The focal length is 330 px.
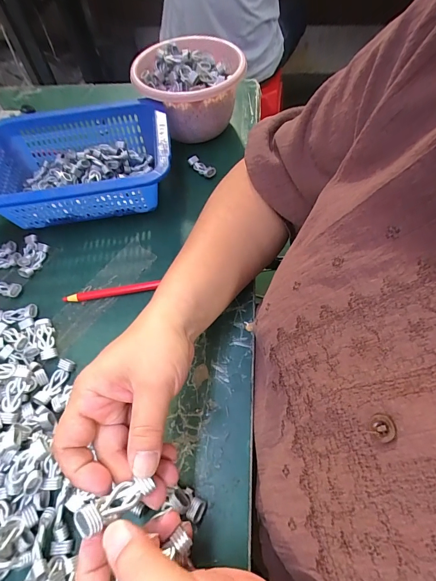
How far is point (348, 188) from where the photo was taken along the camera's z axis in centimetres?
21.8

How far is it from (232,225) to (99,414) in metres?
0.181

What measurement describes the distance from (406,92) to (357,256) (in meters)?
0.093

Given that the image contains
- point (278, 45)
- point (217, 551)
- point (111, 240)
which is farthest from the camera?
point (278, 45)

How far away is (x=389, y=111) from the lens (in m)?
0.189

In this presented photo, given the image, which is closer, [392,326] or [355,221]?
[392,326]

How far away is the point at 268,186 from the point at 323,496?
0.236 m

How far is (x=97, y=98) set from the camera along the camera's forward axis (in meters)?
0.572

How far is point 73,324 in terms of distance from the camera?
34.0cm

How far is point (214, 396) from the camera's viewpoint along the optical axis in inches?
11.58

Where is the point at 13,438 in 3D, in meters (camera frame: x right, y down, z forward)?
(-0.156, 0.112, 0.250)

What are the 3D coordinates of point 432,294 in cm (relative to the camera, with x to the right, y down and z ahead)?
(10.7, 0.2, 16.3)

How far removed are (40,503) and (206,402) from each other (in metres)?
0.147

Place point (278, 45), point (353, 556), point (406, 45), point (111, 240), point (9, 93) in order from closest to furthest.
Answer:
1. point (353, 556)
2. point (406, 45)
3. point (111, 240)
4. point (9, 93)
5. point (278, 45)

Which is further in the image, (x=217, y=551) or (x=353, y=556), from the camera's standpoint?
(x=217, y=551)

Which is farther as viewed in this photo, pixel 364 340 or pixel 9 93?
pixel 9 93

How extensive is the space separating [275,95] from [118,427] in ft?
3.747

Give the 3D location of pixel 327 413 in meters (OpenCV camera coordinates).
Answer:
(0.060, 0.066, 0.178)

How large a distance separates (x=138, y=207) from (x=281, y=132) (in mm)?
189

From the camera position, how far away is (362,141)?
204 millimetres

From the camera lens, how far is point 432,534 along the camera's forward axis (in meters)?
0.131

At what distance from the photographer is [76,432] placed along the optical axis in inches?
7.75

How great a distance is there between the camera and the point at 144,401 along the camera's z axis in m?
0.199
